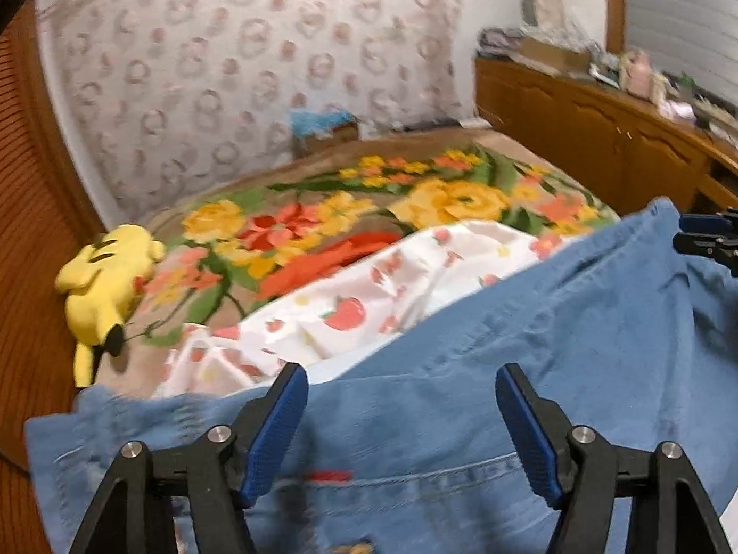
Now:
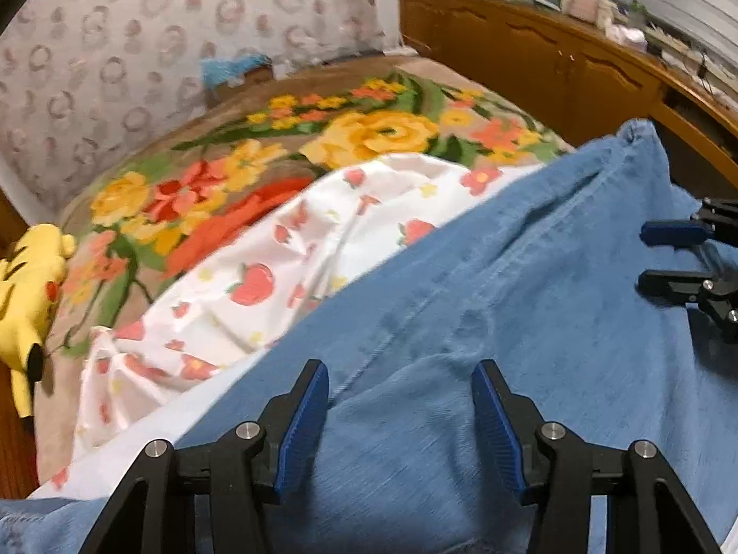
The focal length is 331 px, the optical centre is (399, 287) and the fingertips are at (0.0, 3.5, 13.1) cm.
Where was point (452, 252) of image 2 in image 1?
[514, 291]
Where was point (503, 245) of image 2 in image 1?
[556, 286]
